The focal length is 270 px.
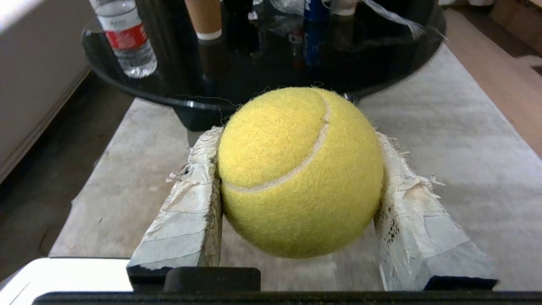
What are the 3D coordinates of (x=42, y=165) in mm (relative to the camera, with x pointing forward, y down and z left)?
(973, 40, 816)

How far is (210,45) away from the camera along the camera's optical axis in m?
0.619

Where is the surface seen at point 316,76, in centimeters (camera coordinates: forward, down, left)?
(52.7, -15.2, -9.1)

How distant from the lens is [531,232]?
74.8 cm

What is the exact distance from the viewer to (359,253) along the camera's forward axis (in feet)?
2.388

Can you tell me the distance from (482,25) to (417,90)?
2.700ft

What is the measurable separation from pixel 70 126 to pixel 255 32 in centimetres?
91.9

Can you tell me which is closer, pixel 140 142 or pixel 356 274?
pixel 356 274

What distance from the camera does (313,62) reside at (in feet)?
1.831

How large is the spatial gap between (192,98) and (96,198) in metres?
0.621

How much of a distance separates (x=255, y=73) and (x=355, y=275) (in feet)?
1.814

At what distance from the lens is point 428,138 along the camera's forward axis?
39.03 inches

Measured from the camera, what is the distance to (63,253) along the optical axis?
29.99 inches

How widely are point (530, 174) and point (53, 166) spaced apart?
1634 millimetres

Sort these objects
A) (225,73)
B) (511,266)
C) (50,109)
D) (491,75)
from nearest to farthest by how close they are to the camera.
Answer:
(225,73) → (511,266) → (50,109) → (491,75)

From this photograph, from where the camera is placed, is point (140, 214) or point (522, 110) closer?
point (140, 214)

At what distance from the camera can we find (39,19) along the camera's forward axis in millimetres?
863

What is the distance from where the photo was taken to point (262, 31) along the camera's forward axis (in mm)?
653

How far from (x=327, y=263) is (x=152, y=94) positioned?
22.98 inches

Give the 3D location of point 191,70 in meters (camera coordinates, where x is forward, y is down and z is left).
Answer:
(0.554, -0.172, 0.160)

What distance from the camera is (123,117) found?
1130 millimetres

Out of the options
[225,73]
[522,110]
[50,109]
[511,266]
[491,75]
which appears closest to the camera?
[225,73]

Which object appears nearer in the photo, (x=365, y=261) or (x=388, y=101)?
(x=365, y=261)
